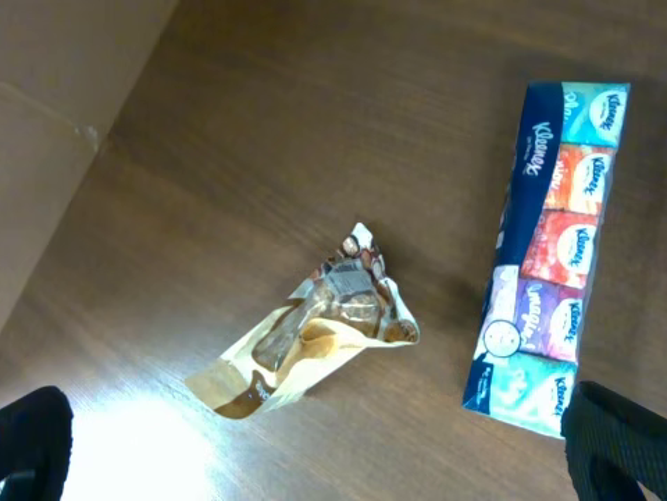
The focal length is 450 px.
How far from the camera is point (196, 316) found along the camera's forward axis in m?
0.484

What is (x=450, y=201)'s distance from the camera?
0.420 m

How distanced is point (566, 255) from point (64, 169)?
1.826 feet

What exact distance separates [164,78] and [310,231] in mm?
292

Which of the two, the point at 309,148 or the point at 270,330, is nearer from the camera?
the point at 270,330

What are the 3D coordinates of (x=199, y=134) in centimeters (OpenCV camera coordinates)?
(-15.7, -13.6, 53.0)

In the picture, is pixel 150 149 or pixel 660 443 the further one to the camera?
pixel 150 149

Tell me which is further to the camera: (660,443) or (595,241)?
(595,241)

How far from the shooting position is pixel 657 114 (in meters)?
0.376

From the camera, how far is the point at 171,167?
534mm

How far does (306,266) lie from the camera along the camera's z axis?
45.3 centimetres

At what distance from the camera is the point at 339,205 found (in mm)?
455

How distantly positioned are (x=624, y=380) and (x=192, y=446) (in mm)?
399

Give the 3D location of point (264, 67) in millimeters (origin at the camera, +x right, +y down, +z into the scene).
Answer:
(-79, -210, 519)

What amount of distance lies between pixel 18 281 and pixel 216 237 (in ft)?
0.926

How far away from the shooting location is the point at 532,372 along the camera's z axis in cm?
31.6

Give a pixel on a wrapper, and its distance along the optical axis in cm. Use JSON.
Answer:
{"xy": [316, 327], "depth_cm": 39.3}

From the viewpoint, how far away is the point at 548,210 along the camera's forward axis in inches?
13.22
